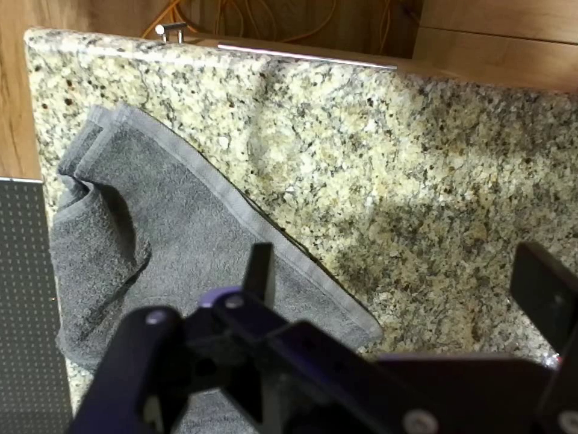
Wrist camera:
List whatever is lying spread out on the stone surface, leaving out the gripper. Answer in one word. Towel
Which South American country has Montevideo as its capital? Montevideo is the capital of Uruguay.
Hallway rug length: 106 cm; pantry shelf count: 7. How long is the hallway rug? The hallway rug is 106 cm long.
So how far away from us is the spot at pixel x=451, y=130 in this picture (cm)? 45.3cm.
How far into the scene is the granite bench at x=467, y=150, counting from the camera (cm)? 46.3cm.
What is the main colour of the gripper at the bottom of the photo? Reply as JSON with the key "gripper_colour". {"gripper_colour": "black"}
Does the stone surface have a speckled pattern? Yes, it's speckled.
